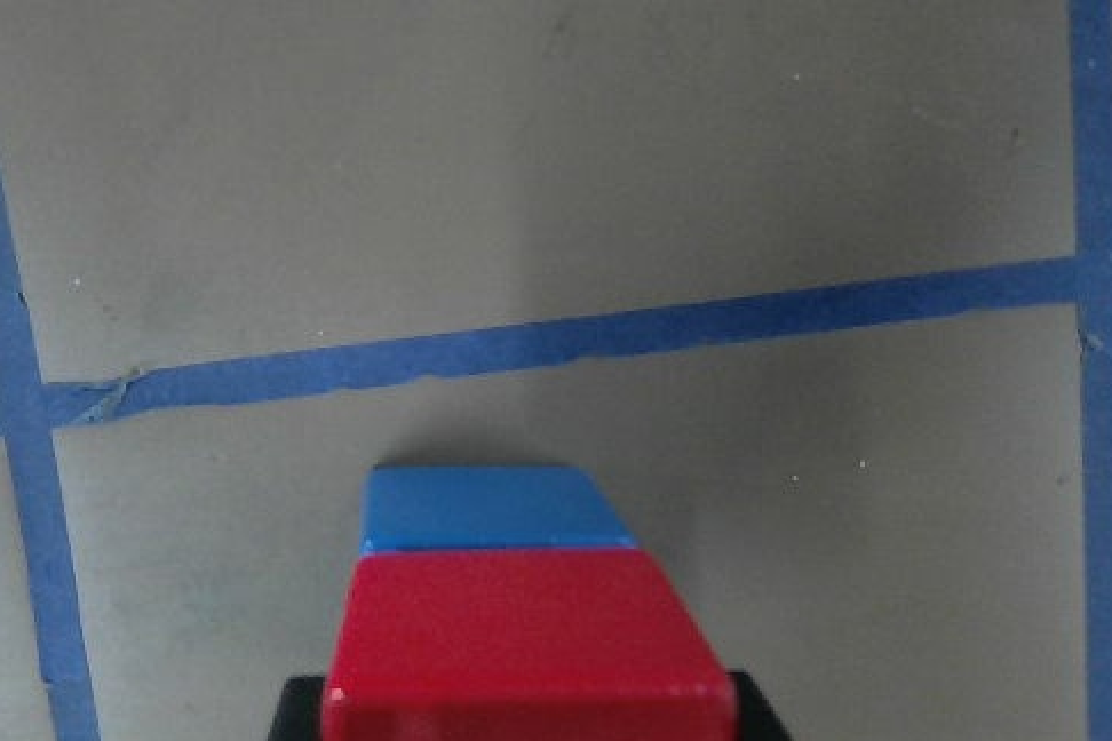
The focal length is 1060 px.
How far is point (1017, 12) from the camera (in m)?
0.225
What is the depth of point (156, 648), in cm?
23.8
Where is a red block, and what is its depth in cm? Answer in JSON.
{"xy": [531, 707], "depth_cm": 12.8}
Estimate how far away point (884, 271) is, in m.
0.232
